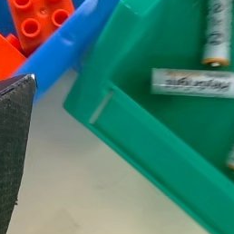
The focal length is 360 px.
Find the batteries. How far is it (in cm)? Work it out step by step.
Position in the image: (199, 82)
Endpoints: (198, 96), (199, 70)
Span in pixels = √((199 − 198)² + (96 − 70)²) = 26 px
Real span ≈ 1.4 cm
Depth = focal length × real span ÷ span in pixels = 360 × 1.4 ÷ 26 = 19.4 cm
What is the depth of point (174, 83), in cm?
19.3
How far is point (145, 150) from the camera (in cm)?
16.1
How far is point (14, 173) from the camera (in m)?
0.082
